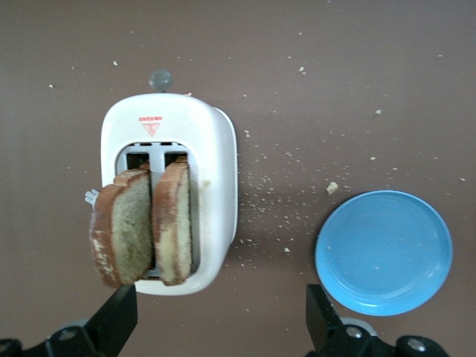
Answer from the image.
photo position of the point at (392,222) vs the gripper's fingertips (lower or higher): Higher.
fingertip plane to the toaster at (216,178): 5.6 inches.
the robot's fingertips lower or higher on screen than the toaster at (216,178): Lower.
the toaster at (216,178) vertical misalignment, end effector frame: 2.1 inches up.
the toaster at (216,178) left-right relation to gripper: Left.
